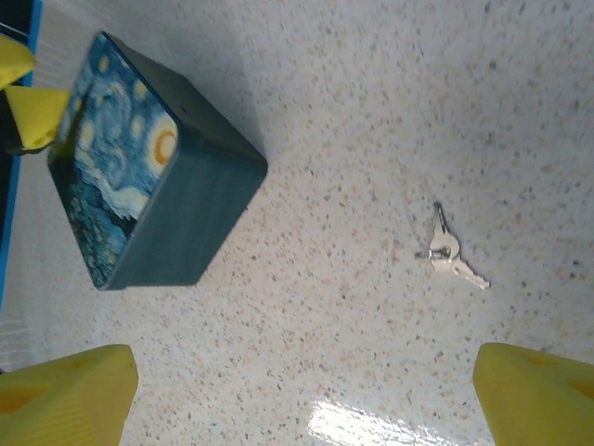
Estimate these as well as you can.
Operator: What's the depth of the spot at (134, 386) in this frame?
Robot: 9.5 cm
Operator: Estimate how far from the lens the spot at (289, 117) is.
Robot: 25.4 cm
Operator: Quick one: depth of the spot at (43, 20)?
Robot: 62.6 cm
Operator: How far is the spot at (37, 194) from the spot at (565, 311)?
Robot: 64.6 cm
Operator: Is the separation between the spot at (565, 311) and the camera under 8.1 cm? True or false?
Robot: false
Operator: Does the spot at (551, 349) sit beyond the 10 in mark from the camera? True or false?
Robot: false
